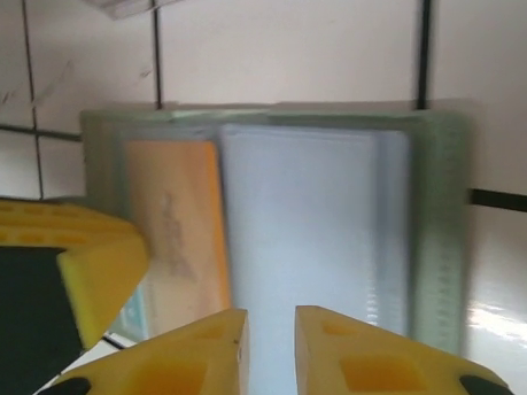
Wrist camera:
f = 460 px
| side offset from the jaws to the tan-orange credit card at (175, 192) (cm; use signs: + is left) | +3 |
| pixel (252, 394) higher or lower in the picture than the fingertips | lower |
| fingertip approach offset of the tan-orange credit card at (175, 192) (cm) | 7 |
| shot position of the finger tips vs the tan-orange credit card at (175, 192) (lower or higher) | lower |
